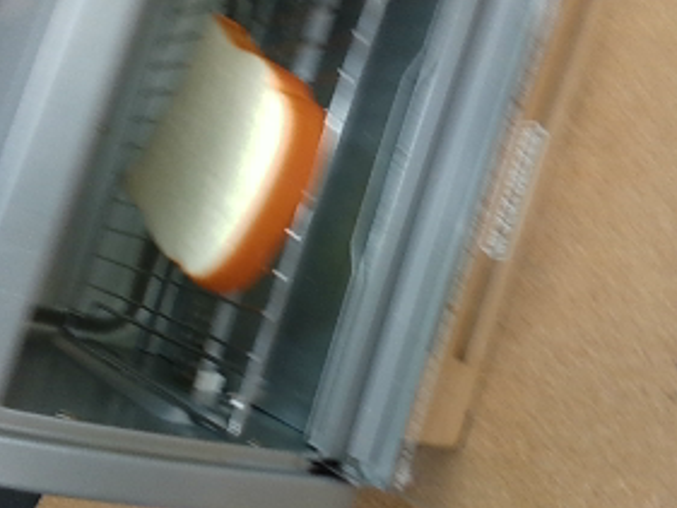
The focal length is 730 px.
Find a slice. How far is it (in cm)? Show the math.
Location: (218, 181)
Edge pixels: (177, 260), (281, 67)
Span in the image = sqrt((281 - 177)^2 + (260 - 67)^2) = 219 px
True span ≈ 9.8 cm
Distance = focal length * true span / span in the image = 730 * 9.8 / 219 = 32.7 cm
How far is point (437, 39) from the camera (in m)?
0.344
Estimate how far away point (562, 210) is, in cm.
37.2
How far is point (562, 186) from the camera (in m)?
0.376
